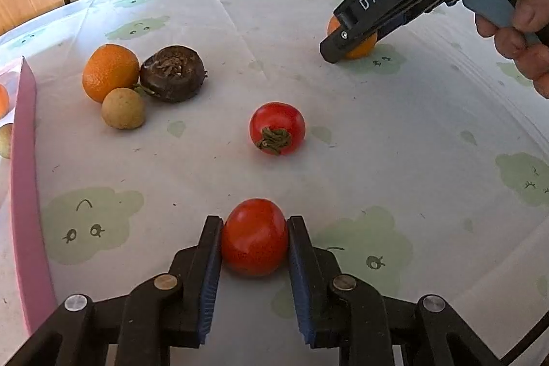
camera proximity the tomato vs the pink tray: The tomato
the tomato real width: 24 millimetres
real distance the tablecloth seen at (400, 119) to the pink tray seen at (25, 149): 233 millimetres
estimated depth of the tablecloth: 169 millimetres
